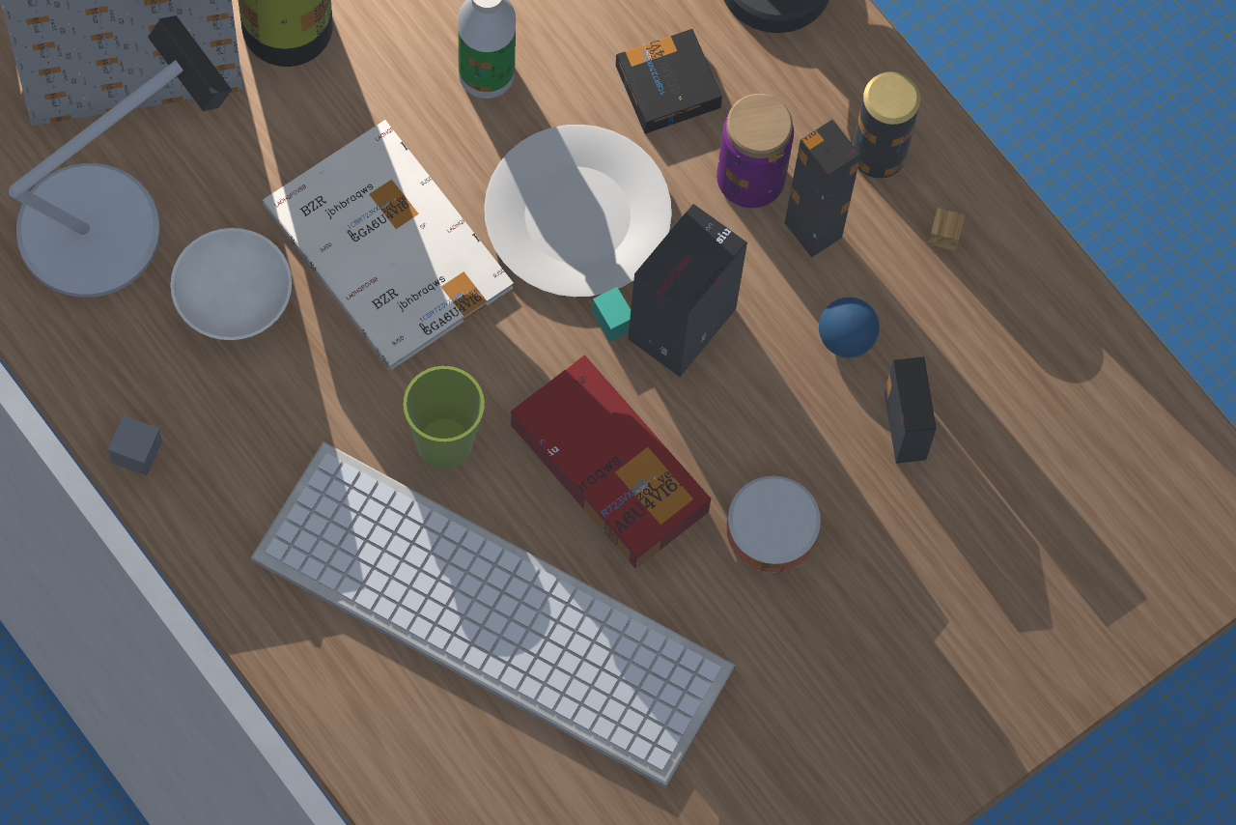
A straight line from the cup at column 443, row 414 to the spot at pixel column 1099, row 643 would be sixty-four centimetres long.
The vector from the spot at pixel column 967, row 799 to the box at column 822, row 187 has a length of fifty-seven centimetres.
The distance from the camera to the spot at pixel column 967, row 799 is three hundred fifty-seven centimetres.
